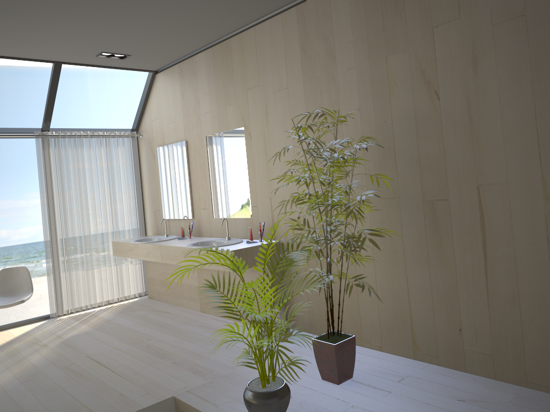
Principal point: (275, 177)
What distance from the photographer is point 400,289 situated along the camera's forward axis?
3298 mm

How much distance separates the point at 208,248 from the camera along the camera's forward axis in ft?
7.71

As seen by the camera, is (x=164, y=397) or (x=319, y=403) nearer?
(x=319, y=403)

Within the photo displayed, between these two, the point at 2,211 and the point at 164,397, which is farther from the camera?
the point at 2,211

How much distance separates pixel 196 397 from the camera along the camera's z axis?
297 centimetres

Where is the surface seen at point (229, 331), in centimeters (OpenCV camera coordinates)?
(-23, 79, 243)

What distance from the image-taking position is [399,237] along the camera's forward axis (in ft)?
10.8

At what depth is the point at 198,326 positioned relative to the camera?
4490 millimetres

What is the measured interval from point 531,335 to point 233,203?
2823mm

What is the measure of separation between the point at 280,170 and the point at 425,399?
2.13 metres

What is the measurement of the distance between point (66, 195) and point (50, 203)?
20 cm

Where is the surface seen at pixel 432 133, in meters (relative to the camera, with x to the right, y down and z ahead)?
(1.01, -0.28, 3.05)

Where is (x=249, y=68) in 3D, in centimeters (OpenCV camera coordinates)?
(-24, -100, 438)

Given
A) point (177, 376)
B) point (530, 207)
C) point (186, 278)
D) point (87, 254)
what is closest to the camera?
point (530, 207)

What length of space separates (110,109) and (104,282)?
10983mm

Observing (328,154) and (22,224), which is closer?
(328,154)

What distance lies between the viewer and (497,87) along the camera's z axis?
273 centimetres

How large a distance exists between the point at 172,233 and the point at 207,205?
2.80 feet

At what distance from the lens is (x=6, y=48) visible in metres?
4.38

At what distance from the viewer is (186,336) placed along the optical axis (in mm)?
4244

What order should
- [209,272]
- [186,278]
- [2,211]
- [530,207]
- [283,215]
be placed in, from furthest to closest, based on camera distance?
[2,211] > [186,278] > [209,272] > [283,215] > [530,207]

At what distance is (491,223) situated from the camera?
110 inches

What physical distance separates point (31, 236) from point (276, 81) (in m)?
12.9
